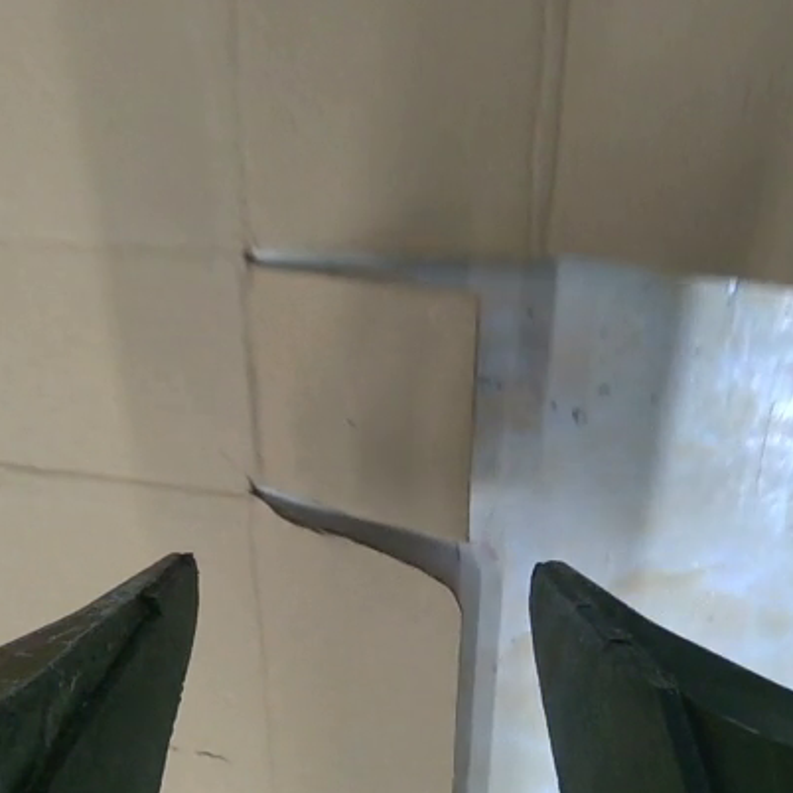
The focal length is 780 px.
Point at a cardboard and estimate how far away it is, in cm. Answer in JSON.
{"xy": [363, 365], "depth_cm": 17.6}
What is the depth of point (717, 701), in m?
0.082
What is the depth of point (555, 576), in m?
0.135
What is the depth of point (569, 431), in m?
0.170
